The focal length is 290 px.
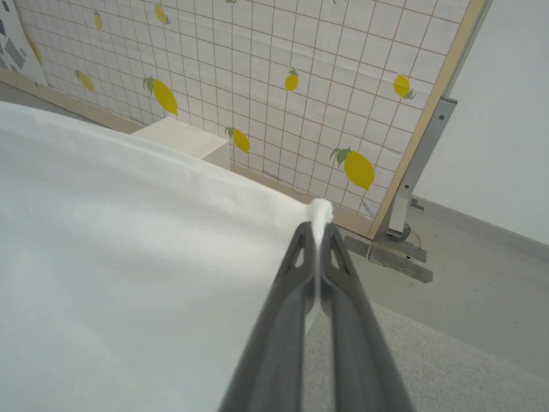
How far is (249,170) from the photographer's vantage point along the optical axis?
0.875 metres

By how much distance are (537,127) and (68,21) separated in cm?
129.9

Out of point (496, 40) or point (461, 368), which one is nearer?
point (461, 368)

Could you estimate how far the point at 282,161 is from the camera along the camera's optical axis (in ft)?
2.605

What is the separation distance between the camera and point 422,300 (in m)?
0.673

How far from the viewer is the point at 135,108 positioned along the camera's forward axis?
0.966m

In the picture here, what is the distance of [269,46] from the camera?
630mm

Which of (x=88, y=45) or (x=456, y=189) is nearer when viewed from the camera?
(x=456, y=189)

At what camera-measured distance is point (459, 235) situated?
0.851 metres

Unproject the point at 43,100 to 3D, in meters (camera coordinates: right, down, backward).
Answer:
(-0.906, -0.415, -1.199)

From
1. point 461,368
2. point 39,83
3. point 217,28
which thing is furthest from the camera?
point 39,83

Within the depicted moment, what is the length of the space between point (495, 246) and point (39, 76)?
5.592 ft

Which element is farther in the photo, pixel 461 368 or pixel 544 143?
pixel 544 143

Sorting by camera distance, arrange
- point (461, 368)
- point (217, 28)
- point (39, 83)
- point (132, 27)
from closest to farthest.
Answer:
point (461, 368), point (217, 28), point (132, 27), point (39, 83)

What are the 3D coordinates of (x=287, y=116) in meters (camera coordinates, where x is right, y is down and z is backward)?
(0.035, -0.218, -0.706)

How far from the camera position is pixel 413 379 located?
20.3 centimetres

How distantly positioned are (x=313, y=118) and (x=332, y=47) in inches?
6.16

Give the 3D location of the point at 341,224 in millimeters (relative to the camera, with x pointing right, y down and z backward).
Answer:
(195, 53, -816)

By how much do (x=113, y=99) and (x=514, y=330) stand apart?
1341 millimetres

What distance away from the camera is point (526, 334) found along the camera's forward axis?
62.4 cm

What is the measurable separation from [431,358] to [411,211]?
0.744m

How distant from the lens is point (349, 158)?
27.00 inches

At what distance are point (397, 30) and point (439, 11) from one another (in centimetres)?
7.2
